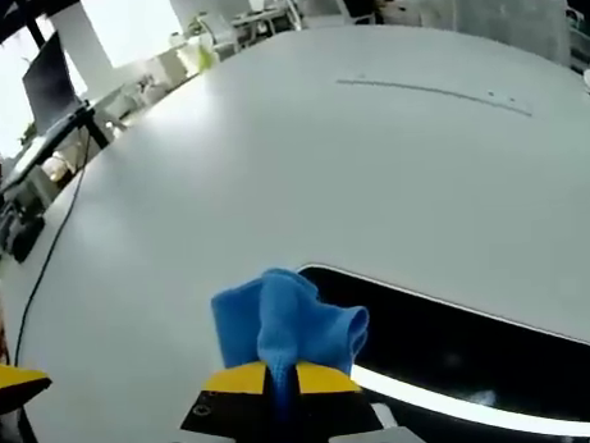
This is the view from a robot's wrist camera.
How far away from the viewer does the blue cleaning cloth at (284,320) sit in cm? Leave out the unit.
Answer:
11
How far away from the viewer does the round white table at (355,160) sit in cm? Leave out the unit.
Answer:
23
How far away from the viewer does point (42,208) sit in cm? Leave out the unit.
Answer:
113
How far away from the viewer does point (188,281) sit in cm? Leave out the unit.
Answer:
18
